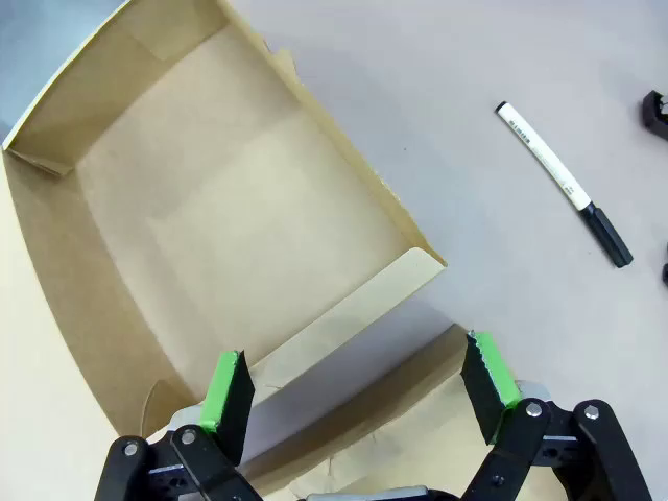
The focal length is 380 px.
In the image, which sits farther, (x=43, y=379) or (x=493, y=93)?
(x=493, y=93)

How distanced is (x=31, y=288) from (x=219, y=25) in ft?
0.773

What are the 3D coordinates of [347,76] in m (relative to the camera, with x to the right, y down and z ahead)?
(0.009, -0.127, 0.248)

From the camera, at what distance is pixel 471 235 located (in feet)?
0.758

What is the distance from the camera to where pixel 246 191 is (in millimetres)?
251

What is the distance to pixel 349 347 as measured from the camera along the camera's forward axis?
0.780 ft

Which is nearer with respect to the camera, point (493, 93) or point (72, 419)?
point (72, 419)

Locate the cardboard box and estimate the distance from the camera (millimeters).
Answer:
(261,209), 249 millimeters

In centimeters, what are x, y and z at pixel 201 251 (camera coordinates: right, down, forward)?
(-9.2, -0.4, 25.3)

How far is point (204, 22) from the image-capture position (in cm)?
23.7

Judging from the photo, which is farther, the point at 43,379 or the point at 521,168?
the point at 521,168

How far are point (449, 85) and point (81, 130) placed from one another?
0.283 m

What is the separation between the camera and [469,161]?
0.234 meters

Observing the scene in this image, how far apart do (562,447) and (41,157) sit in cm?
34.8

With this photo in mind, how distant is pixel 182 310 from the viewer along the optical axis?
9.98 inches

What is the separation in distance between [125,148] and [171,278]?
0.378 ft

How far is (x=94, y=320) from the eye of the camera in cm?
20.8

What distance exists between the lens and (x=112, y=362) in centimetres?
20.0
